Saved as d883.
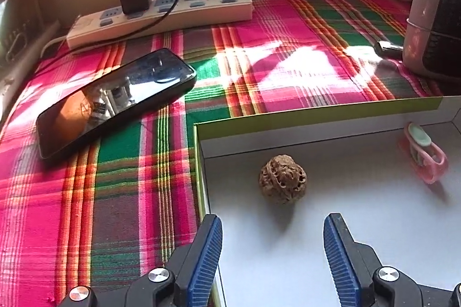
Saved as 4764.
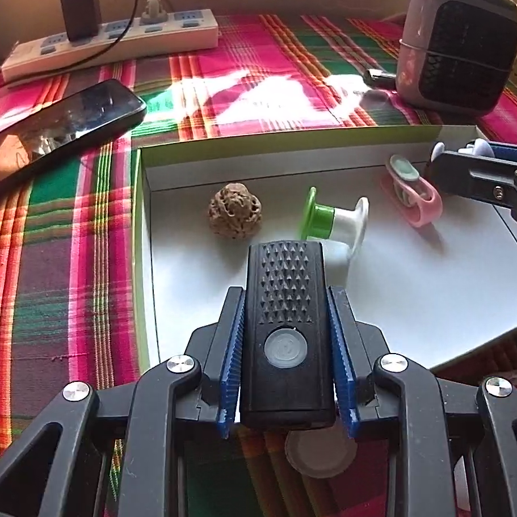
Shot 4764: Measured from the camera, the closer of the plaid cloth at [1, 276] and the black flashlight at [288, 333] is the black flashlight.
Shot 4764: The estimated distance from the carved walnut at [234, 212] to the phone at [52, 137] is 16.5 centimetres.
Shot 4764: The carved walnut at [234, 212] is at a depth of 17.1 centimetres.
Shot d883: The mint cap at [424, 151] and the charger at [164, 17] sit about 31.5 centimetres from each other.
